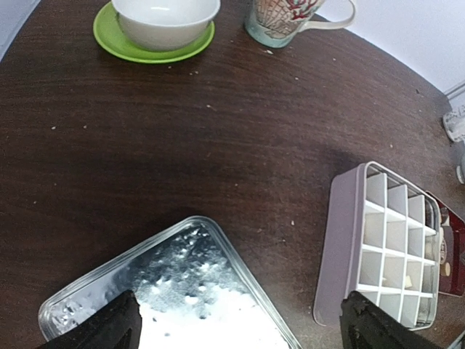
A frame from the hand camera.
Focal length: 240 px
In m, how far is the patterned mug from the fingertips along x, y and z, given camera axes x right, y up, z backward? Positive values mean it lies in that axis's positive direction from the fingertips.
(0.045, 0.263, -0.179)
